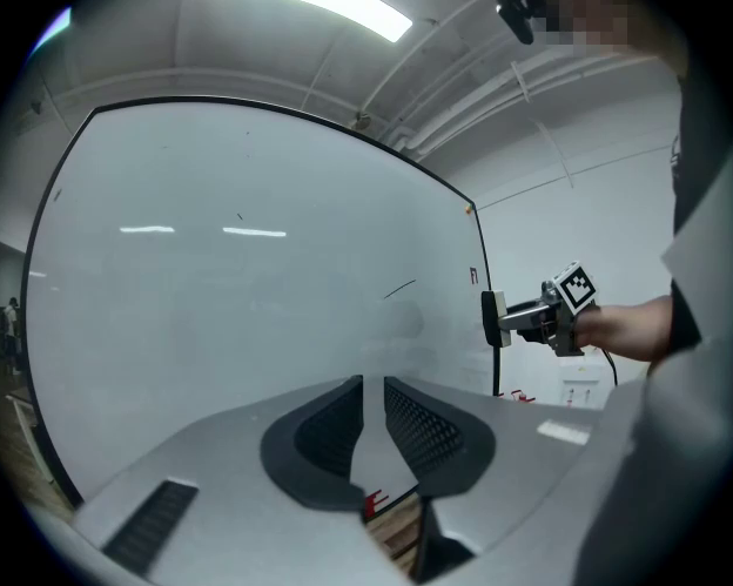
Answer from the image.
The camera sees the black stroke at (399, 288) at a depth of 35.1 cm.
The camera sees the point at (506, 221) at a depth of 125.2 cm.
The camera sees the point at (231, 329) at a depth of 19.1 cm.
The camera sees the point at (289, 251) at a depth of 24.3 cm.
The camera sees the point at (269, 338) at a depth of 21.5 cm.
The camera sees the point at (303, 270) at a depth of 25.2 cm.
